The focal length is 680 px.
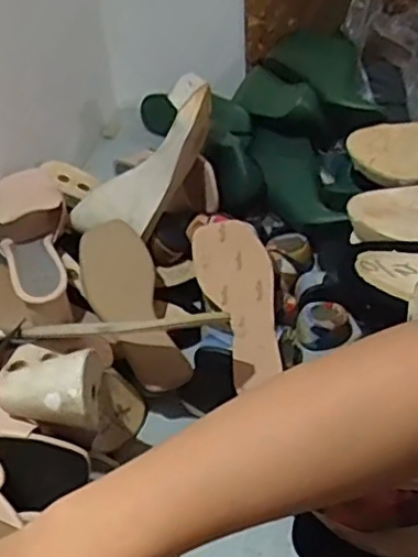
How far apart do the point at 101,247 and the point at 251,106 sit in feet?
1.177

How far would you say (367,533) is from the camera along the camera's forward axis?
0.389 metres

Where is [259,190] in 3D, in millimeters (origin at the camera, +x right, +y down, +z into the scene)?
(67, -111, 917)

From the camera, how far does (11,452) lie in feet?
1.819

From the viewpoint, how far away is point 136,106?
1.191 metres

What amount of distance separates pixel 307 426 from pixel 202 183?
2.165 ft

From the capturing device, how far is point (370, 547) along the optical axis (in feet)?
1.274

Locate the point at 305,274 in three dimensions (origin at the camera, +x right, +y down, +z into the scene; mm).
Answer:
(116, -2, 824)

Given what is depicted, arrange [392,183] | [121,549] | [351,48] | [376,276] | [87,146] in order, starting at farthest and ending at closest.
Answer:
[87,146] > [351,48] > [392,183] > [376,276] > [121,549]

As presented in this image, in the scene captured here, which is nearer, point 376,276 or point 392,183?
point 376,276

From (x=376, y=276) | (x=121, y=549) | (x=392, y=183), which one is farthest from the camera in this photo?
(x=392, y=183)

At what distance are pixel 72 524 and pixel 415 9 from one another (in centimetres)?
92.5

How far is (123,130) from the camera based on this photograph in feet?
3.841

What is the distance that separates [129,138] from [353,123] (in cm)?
38.3

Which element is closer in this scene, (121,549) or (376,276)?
(121,549)

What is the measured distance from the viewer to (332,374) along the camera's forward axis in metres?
0.279

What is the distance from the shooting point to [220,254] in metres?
0.807

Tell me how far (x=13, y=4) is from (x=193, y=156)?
28.0 centimetres

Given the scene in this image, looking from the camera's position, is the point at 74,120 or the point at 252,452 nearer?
the point at 252,452

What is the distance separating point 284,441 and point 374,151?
487 millimetres

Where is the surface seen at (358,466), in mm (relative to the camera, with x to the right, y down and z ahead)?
(61, 77, 270)

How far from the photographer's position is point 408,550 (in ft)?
1.239

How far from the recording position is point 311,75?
3.281 feet
